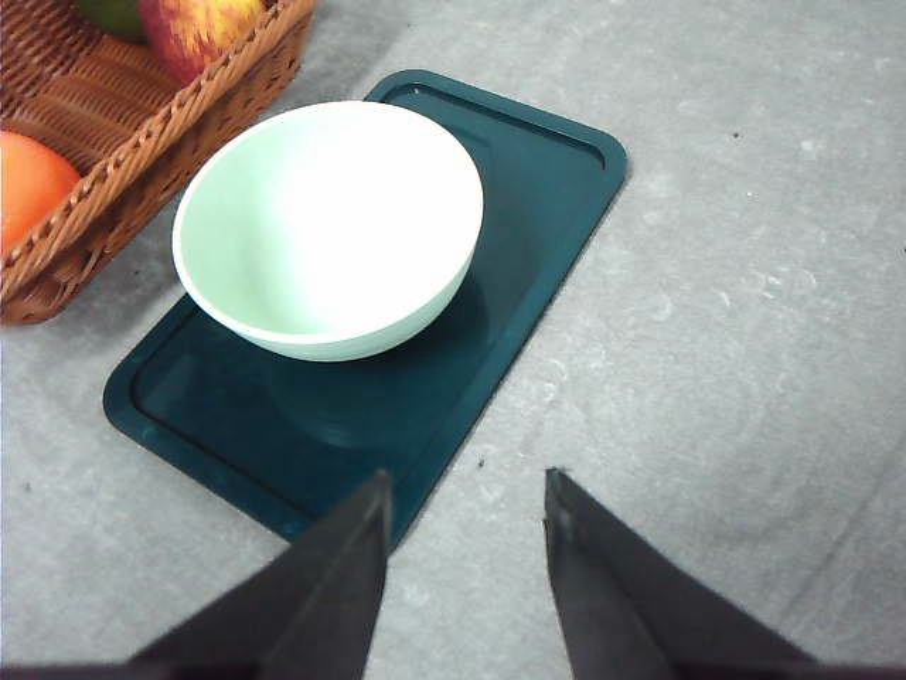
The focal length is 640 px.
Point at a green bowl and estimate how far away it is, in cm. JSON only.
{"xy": [329, 228], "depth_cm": 32.6}
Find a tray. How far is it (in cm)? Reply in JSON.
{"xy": [538, 213], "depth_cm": 34.2}
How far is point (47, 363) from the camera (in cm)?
32.0
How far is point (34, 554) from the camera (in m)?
0.274
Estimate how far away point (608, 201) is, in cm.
33.9
